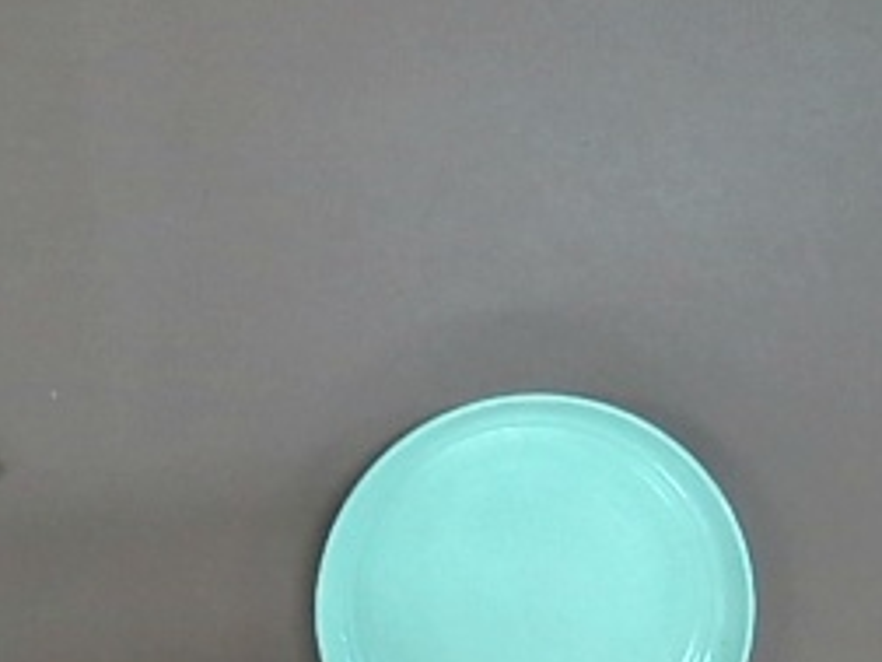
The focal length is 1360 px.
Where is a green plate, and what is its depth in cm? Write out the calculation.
Position in the image: (537, 590)
Endpoints: (316, 609), (754, 609)
Size in the image = 754 - 316 = 438 px
Real size ≈ 19.8 cm
Depth = focal length × real size / size in the image = 1360 × 19.8 / 438 = 61.5 cm
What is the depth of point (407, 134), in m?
0.607
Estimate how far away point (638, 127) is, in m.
0.604
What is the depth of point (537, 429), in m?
0.614
